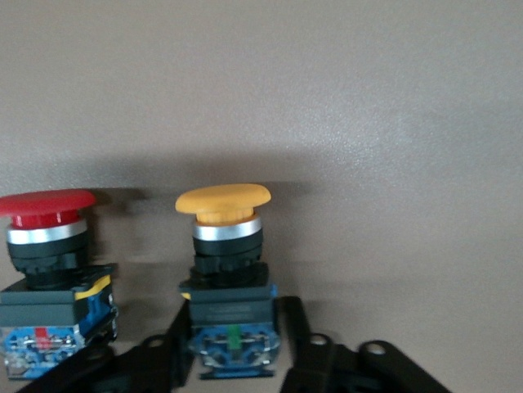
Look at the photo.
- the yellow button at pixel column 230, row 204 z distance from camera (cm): 12.5
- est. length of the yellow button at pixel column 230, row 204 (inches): 1.5
